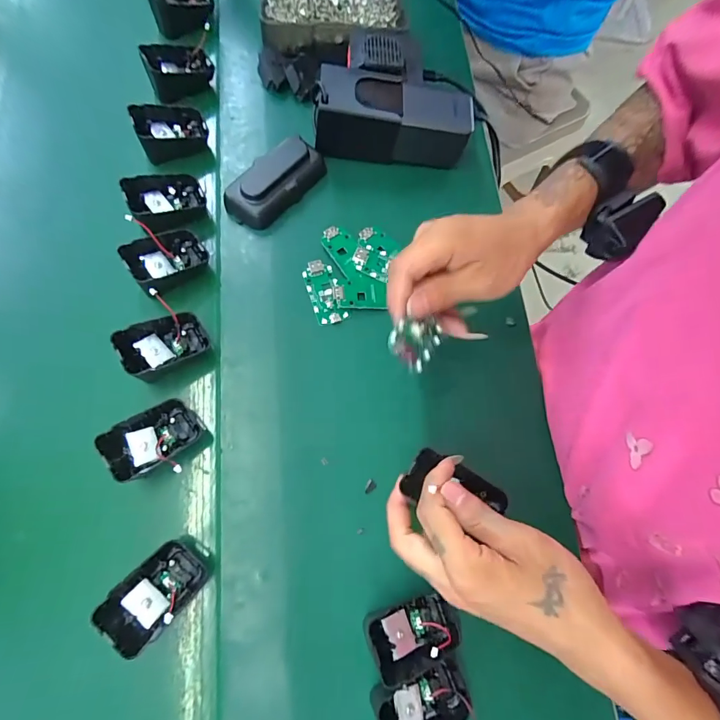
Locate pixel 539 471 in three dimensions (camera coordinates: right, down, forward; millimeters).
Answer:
(150, 94, 336)

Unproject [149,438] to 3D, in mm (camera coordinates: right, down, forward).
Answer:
(-170, 64, 320)

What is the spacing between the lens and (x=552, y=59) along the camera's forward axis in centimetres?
63.6

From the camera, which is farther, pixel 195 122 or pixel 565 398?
pixel 195 122

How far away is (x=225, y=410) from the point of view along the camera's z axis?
34.4cm

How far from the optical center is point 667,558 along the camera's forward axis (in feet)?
0.83

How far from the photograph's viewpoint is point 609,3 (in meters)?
0.61

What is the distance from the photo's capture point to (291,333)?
0.37 m

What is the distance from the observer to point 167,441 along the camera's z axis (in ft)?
1.07

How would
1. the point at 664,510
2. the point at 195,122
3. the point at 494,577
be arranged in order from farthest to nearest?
the point at 195,122, the point at 664,510, the point at 494,577

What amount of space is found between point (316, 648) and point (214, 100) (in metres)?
0.56

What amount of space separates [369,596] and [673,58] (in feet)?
1.50

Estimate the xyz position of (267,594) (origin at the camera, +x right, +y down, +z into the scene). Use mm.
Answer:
(-71, 180, 301)

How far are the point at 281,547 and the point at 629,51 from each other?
2132 millimetres

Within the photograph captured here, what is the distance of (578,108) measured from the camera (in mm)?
831

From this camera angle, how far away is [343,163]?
1.447ft

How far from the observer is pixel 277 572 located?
306 millimetres

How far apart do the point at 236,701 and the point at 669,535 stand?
0.32 m

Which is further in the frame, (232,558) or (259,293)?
(259,293)

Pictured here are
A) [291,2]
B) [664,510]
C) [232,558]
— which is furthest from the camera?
[291,2]

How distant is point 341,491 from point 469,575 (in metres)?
0.13

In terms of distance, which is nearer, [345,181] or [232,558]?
[232,558]

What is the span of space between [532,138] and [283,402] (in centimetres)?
70.5
